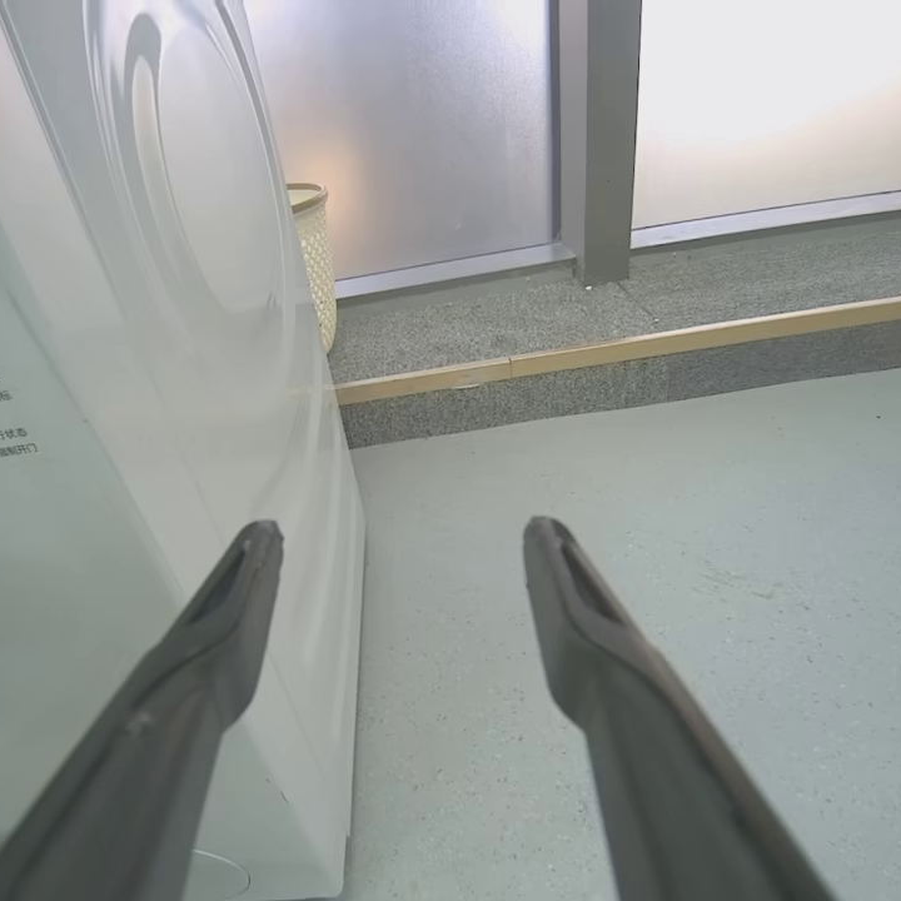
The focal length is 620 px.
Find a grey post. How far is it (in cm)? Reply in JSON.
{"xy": [592, 138], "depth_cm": 95.9}
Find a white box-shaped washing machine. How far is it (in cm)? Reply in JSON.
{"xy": [105, 376], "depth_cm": 23.0}
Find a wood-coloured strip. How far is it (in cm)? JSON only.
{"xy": [794, 327], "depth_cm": 91.0}
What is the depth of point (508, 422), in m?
0.98
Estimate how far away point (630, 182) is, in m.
1.00
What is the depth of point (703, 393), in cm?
96.6
